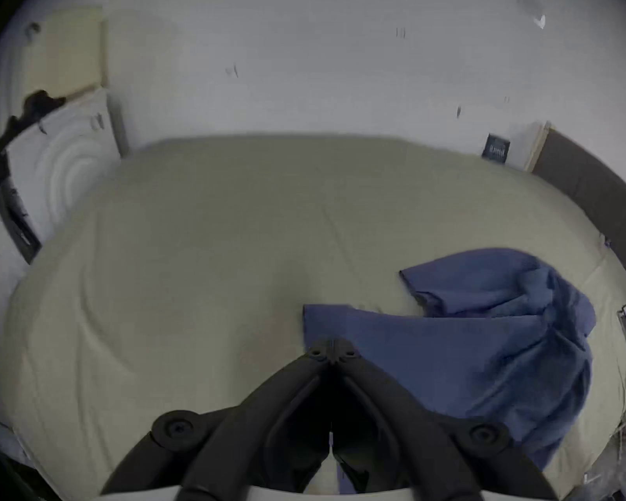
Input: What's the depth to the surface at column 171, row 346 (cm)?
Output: 19.9 cm or so.
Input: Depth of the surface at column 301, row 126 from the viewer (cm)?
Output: The depth is 81.8 cm.
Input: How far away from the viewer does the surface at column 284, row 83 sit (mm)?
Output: It's about 694 mm away.
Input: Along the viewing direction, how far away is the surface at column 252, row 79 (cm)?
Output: Somewhere near 67.9 cm.
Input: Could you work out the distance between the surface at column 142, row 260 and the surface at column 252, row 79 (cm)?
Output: Looks like 78.4 cm.
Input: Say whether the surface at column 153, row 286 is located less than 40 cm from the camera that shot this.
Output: yes
